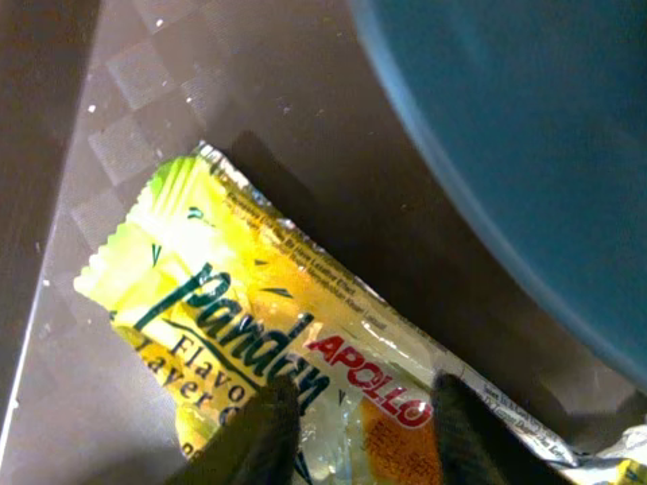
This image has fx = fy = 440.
Could you estimate how far the surface at <285, 419> is from the camera? Reply in plain English. The camera is 0.092m from the surface at <285, 419>.
distance from camera to the surface at <49, 345>? Reply in plain English. About 0.111m.
What is the true 3D distance from the surface at <49, 345> to the surface at <20, 43>? Reply in plain English. Looks like 0.069m.
What is the depth value of the surface at <353, 377>? Reply in plain English. About 0.096m.
Please report the distance between the lens and the surface at <20, 43>. Reply in plain English. I'd say 0.102m.
Say the depth of the surface at <405, 259>. Reply in plain English. Roughly 0.100m.
